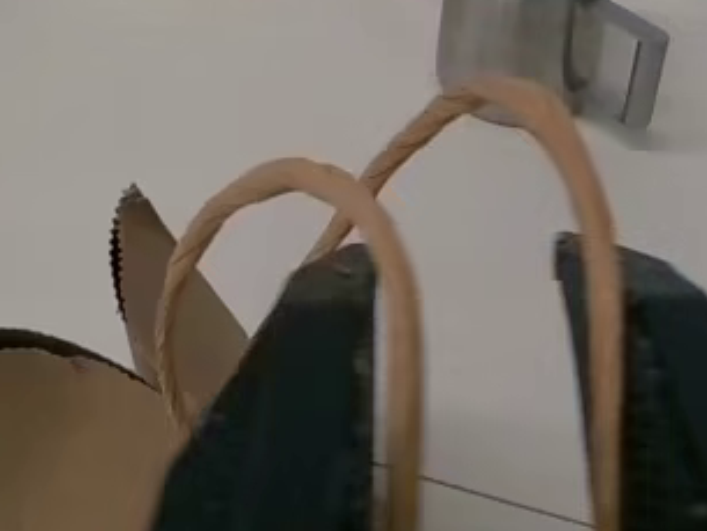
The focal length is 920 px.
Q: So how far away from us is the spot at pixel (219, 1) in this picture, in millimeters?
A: The spot at pixel (219, 1) sits about 472 mm away.
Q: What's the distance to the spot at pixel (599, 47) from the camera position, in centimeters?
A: It's about 39.0 cm away.
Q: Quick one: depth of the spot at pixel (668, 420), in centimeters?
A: It's 6.8 cm away.
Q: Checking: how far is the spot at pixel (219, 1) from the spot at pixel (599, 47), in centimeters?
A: I'd say 20.1 cm.
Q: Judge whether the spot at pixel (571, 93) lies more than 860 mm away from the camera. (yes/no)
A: No.
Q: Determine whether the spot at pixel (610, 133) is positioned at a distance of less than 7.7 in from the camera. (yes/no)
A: No.
